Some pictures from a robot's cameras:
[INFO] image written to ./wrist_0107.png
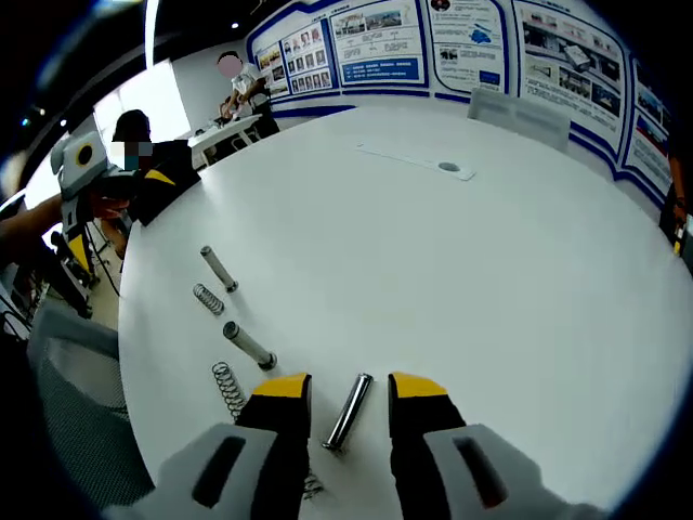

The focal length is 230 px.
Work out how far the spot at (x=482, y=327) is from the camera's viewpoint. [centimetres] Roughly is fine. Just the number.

16

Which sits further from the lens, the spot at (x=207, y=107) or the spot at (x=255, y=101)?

spot at (x=207, y=107)

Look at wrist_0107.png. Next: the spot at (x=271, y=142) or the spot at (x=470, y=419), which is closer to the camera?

spot at (x=470, y=419)

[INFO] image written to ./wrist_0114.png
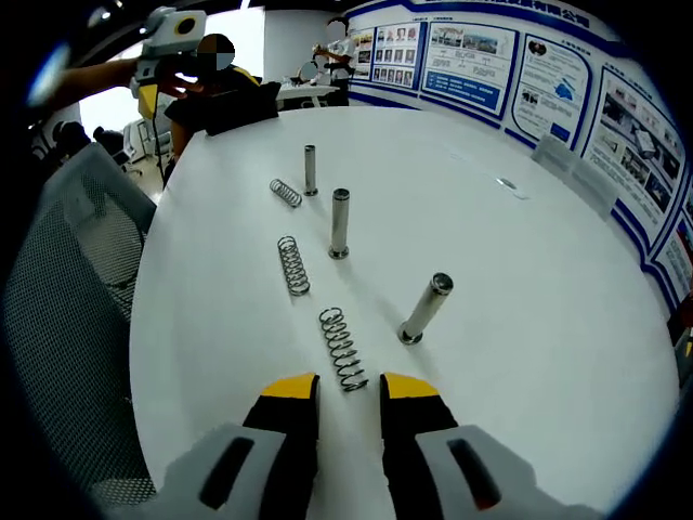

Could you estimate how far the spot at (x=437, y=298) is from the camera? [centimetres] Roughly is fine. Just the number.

10

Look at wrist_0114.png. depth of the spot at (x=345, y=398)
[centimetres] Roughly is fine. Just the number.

12

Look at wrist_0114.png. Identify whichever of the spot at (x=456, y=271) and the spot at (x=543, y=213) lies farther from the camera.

spot at (x=543, y=213)

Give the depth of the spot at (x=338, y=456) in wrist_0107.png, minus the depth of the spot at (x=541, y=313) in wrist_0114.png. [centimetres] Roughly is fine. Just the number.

-5

